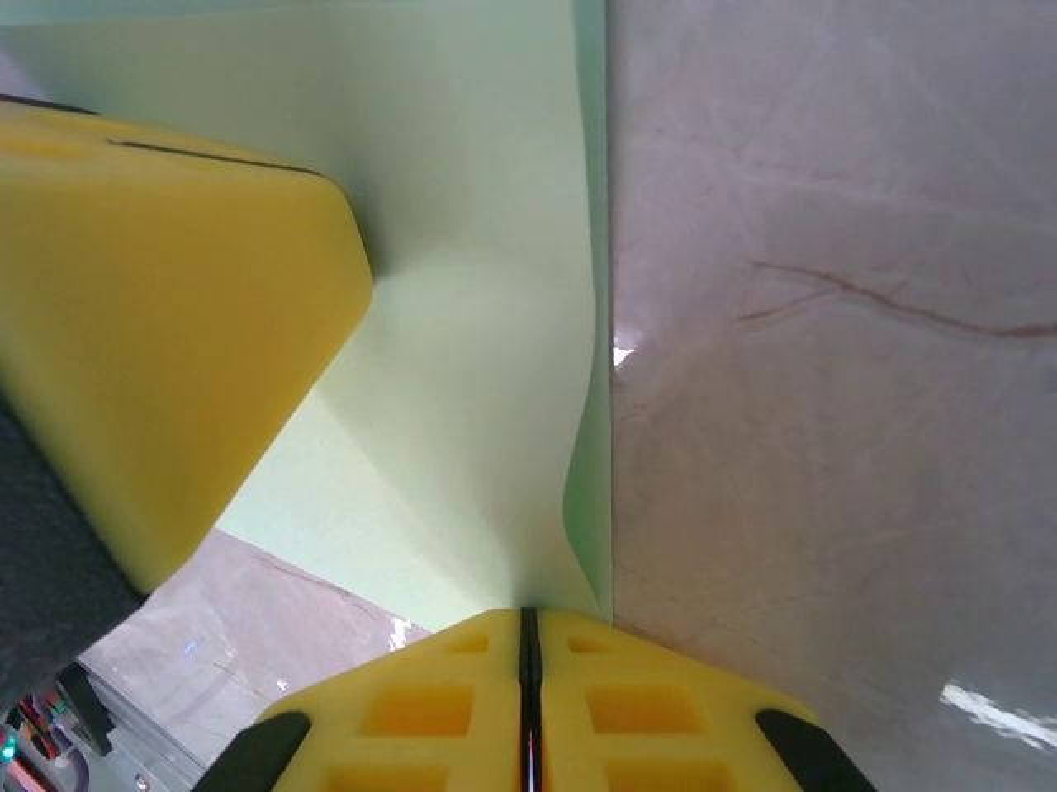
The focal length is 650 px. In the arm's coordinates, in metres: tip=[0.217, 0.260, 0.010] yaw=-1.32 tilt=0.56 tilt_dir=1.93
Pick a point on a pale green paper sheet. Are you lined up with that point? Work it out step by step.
Pale green paper sheet: at (408, 485)
Going straight down, the gripper lands at: (539, 632)
Error right in the picture ≈ -0.021 m
Error up in the picture ≈ 0.019 m
Picture right, in the arm's axes = (cos(yaw), sin(yaw)) = (cos(-1.32), sin(-1.32)) = (0.248, -0.969)
Picture up, in the arm's axes = (-sin(yaw), cos(yaw)) = (0.969, 0.248)
Move = error right * picture right + error up * picture up = -0.021 * (0.248, -0.969) + 0.019 * (0.969, 0.248) = (0.013, 0.025) m
New position = tip + move = (0.217, 0.260) + (0.013, 0.025) = (0.230, 0.285) m
Distance to move = sqrt(0.013^2 + 0.025^2) = 0.028 m
Lined up (within 0.02 m)? 0.028 >= 0.02, so no
